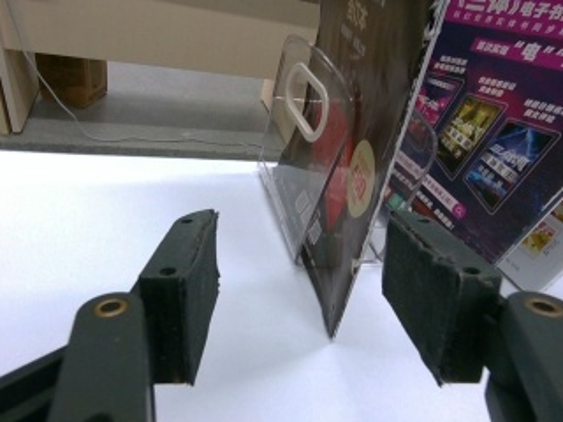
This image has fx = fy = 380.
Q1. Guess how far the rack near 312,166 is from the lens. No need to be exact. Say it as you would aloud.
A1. twenty-nine centimetres

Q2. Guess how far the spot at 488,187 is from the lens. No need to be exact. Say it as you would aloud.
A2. thirty centimetres

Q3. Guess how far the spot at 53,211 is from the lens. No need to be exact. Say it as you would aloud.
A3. thirty centimetres

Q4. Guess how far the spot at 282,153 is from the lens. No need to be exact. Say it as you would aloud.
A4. thirty-six centimetres

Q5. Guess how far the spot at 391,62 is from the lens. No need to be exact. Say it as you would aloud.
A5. nineteen centimetres

